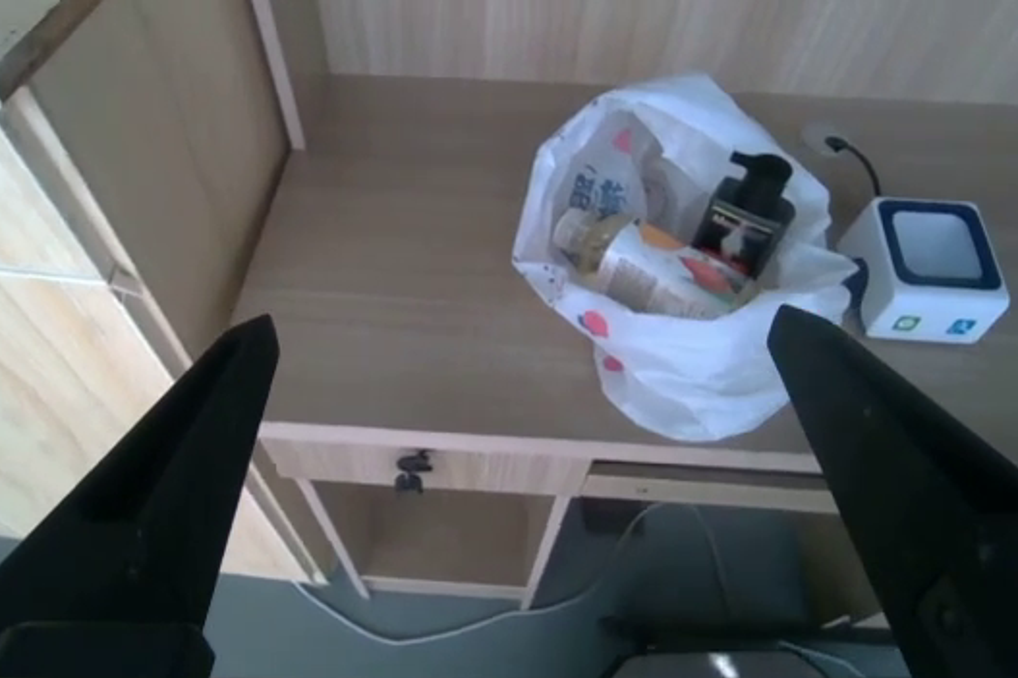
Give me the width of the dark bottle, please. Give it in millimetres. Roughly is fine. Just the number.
60
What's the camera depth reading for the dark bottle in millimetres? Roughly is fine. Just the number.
499
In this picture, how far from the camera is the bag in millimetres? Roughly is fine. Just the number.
450
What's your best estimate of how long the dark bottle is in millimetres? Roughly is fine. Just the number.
89
